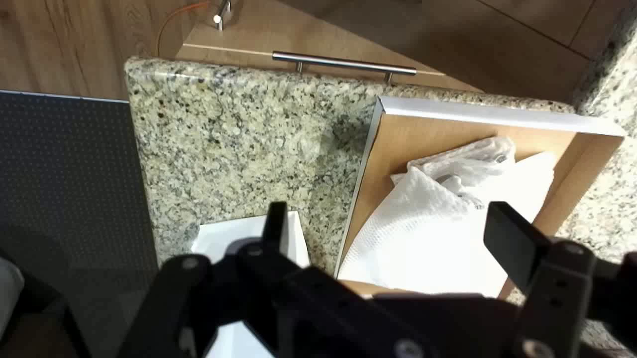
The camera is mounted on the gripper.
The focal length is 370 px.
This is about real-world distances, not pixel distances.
[request] What is the direct line distance between point (61, 242) and point (122, 116)?
[reply] About 761 mm.
[request] Quick one: depth of point (46, 212)?
[reply] About 1507 mm.
[request] In terms of distance to the camera, which is greater: point (575, 291) or point (61, 242)?
[reply] Point (61, 242).
[request] which one closer to camera, point (393, 198) or point (122, 116)?
[reply] Point (393, 198).
